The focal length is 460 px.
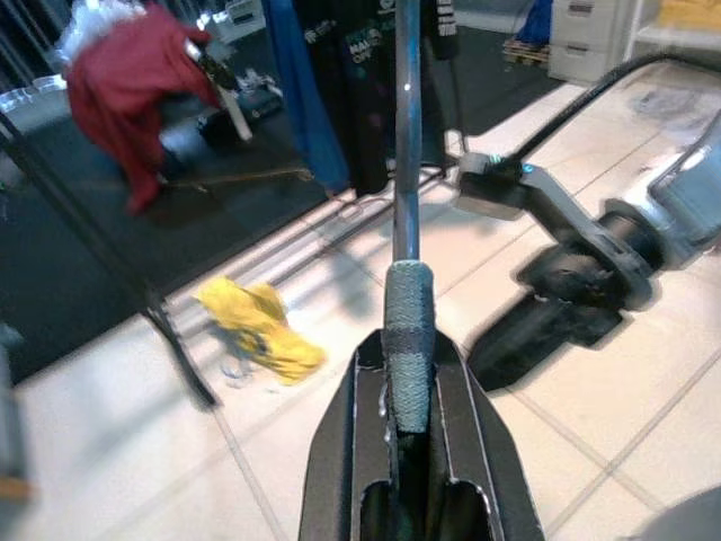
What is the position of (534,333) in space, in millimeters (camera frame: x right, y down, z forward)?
(86, 33, 233)

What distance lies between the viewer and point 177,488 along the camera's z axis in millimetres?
855

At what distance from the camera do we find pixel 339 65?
909mm

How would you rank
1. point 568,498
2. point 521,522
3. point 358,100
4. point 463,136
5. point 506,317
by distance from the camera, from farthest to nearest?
point 463,136
point 358,100
point 568,498
point 506,317
point 521,522

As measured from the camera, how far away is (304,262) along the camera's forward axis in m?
1.21

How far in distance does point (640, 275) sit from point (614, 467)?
0.66 m

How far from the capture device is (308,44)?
0.88 metres

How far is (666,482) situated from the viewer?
722 millimetres

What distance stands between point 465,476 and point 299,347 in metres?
0.94

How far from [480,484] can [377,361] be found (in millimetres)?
30

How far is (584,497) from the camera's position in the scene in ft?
2.38

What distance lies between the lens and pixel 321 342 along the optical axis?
1.02 metres

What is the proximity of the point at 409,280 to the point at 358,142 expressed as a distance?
990 millimetres

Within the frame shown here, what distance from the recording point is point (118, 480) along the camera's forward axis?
0.89m

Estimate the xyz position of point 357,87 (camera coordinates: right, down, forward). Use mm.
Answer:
(-16, -375, 938)

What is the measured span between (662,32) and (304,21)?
116.3 centimetres

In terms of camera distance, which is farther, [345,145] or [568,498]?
[345,145]

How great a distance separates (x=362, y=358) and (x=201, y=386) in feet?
3.08

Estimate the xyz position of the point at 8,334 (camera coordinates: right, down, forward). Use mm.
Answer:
(-916, 168, 1160)

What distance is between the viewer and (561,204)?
0.26 metres

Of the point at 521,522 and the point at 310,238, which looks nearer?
the point at 521,522

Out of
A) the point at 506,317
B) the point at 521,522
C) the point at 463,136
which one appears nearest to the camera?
the point at 521,522
